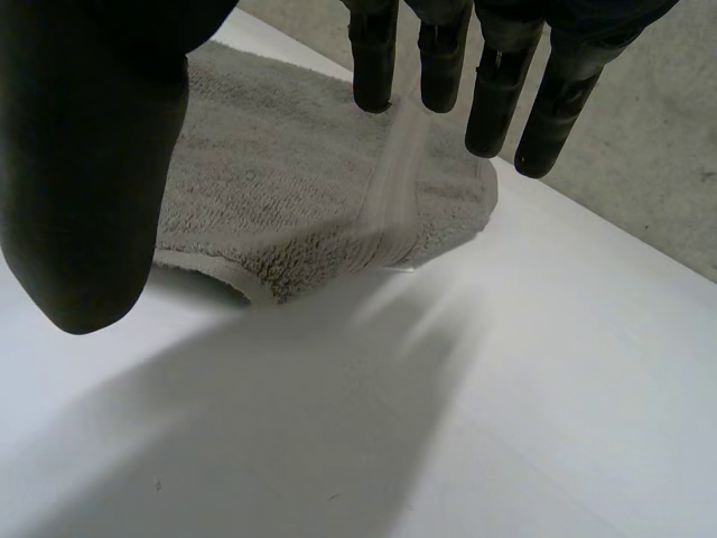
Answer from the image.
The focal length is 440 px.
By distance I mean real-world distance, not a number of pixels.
Measure the point at <314, 66> to the point at <714, 291>, straight line.
Answer: 24.5 inches
Does the gap between the lens and the point at <692, 152> exceed 9 inches? (Y/N)
Answer: Y
Quick one: depth of the point at <624, 212>?
Answer: 23.7 inches
Let me check the distance from the point at <699, 53> to the point at <531, 198>.
Answer: 9.9 inches
